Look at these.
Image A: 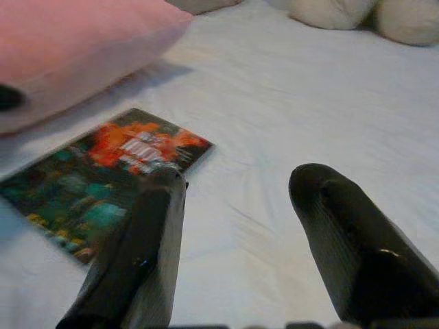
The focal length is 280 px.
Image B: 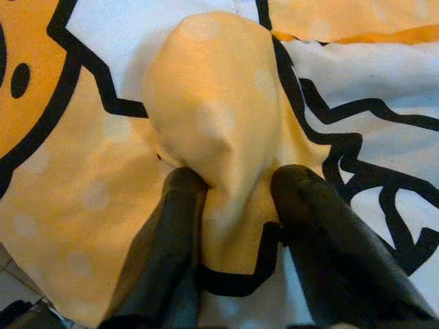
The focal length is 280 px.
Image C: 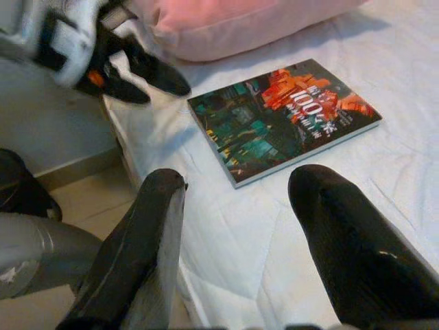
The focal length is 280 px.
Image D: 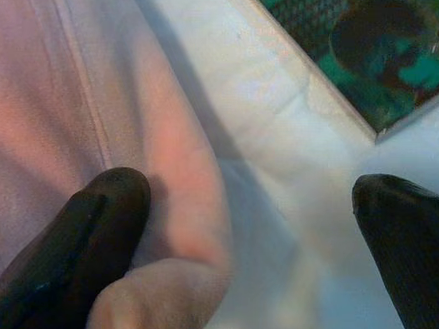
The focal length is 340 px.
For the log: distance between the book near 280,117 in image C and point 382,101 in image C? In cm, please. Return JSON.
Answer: {"estimate_cm": 13.3}
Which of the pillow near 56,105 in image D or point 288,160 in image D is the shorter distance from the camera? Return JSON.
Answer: {"estimate": "pillow near 56,105 in image D"}
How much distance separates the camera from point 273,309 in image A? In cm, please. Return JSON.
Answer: {"estimate_cm": 21.2}
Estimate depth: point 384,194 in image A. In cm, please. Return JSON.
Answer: {"estimate_cm": 32.2}
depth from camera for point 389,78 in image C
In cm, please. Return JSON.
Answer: {"estimate_cm": 37.3}
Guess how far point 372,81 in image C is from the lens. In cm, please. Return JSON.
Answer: {"estimate_cm": 37.2}
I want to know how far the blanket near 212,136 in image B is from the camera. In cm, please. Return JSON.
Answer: {"estimate_cm": 7.5}
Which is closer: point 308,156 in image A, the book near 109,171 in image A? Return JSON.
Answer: {"estimate": "book near 109,171 in image A"}
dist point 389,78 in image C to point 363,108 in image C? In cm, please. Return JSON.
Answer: {"estimate_cm": 7.9}
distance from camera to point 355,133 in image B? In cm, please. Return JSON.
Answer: {"estimate_cm": 10.5}
